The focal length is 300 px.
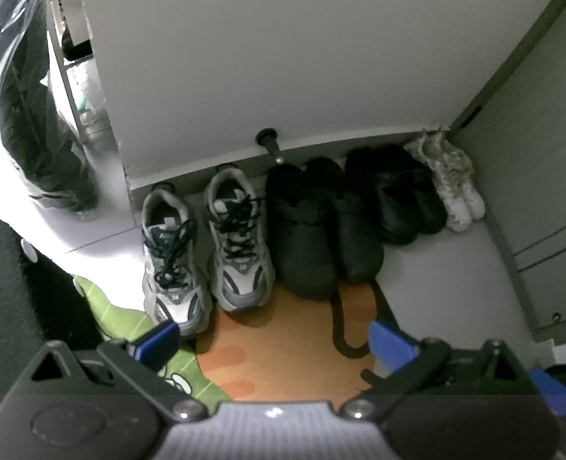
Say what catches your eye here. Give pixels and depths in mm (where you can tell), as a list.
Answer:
- wall (277, 74): 400 mm
- cabinet (545, 172)
- orange mat (288, 350): 477 mm

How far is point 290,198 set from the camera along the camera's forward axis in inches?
20.55

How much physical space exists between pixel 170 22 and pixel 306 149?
0.392 metres

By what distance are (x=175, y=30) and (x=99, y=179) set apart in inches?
15.13

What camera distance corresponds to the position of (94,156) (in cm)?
54.0

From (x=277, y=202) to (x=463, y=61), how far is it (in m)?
0.551

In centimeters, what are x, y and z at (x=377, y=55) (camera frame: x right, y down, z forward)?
(16.3, -30.7, 43.0)

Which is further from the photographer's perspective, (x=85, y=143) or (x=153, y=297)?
(x=85, y=143)

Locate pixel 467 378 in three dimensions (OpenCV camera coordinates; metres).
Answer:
(0.058, 0.045, 0.070)

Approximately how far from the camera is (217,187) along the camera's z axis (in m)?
0.476

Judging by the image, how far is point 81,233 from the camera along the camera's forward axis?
46.9cm

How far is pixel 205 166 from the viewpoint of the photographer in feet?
1.657

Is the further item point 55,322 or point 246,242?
point 246,242

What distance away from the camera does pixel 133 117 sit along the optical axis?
348 mm

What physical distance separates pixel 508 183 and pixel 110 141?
105.7cm

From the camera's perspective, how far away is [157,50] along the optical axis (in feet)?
0.910

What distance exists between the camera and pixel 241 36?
12.33 inches
